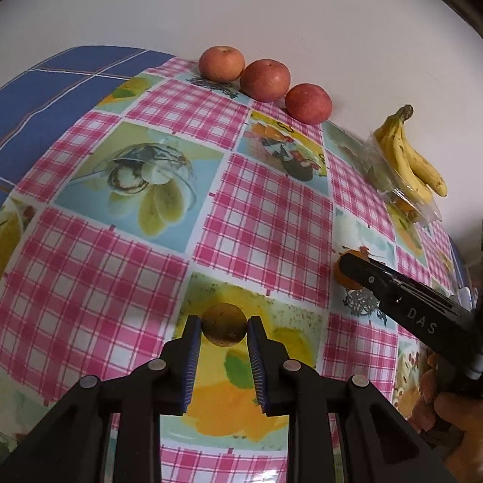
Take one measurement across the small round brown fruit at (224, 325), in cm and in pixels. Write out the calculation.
Physical size ~ 2.5 cm
Edges: (224, 302), (224, 347)
Size in pixels = 347 - 302 = 45 px
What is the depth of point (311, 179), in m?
0.229
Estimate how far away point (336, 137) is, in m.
0.322
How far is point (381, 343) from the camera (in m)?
0.183
